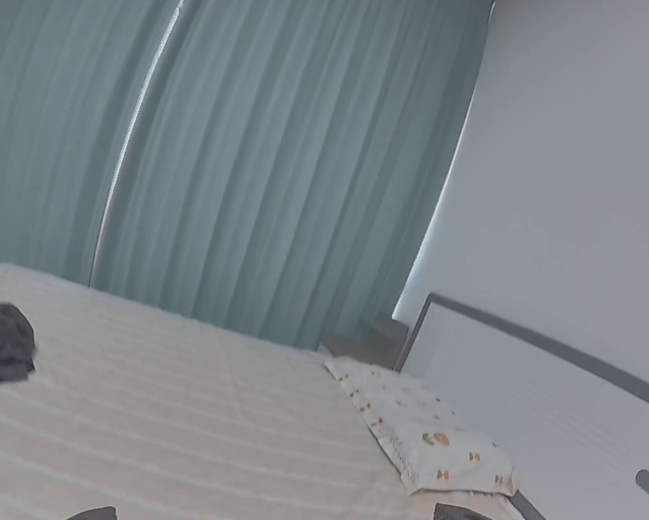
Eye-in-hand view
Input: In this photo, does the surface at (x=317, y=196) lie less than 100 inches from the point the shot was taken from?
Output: Yep.
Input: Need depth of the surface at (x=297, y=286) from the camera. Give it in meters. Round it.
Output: ~1.79 meters.
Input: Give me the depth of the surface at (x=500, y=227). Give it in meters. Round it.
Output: ~1.38 meters.
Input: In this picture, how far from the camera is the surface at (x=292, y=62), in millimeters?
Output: ~1668 millimeters.
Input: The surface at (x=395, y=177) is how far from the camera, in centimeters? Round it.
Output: ~189 centimeters.
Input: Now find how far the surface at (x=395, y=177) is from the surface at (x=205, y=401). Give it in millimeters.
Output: ~1566 millimeters.
